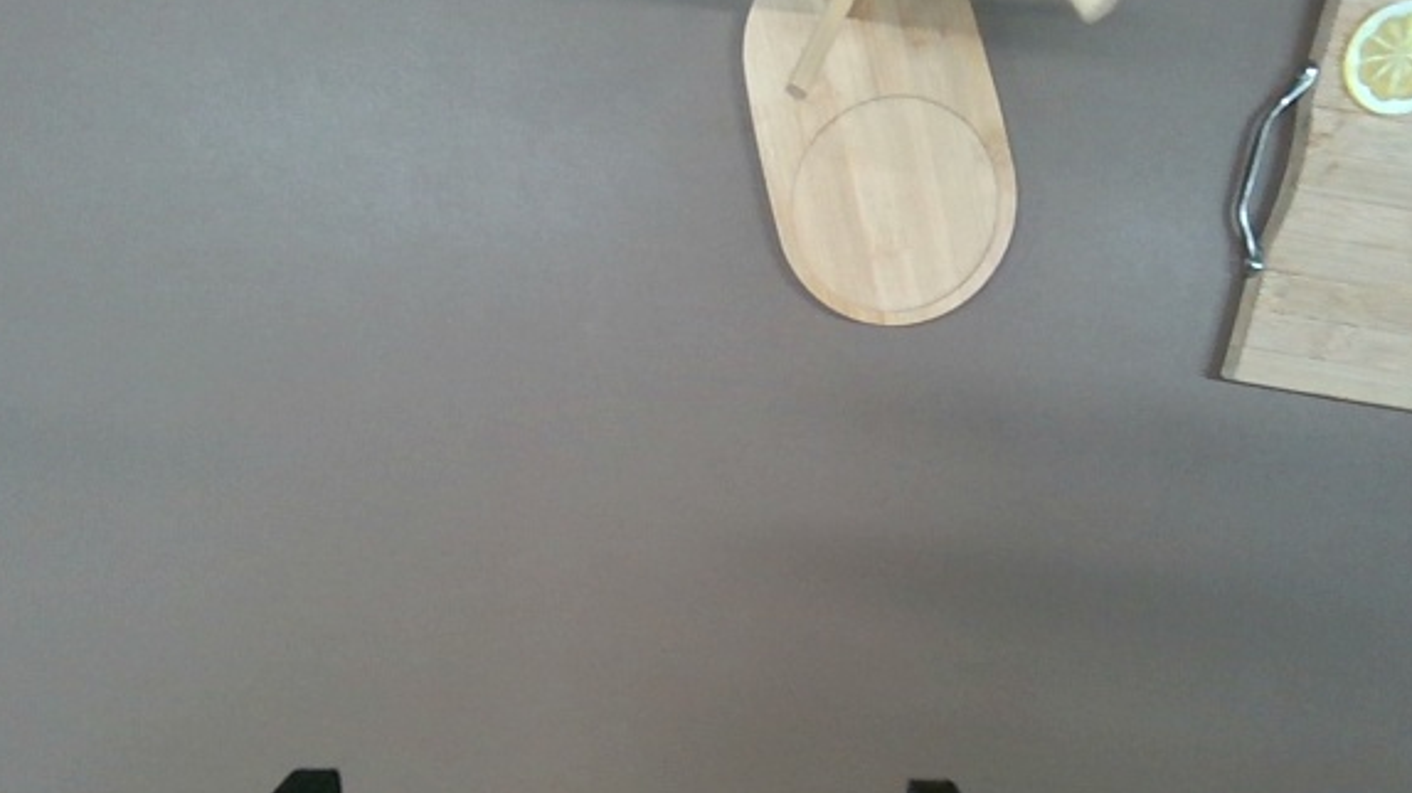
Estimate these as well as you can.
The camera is 58 cm above the table.
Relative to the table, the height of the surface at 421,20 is 0 cm.
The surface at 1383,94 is 2 cm above the table.
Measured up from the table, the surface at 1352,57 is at 2 cm.
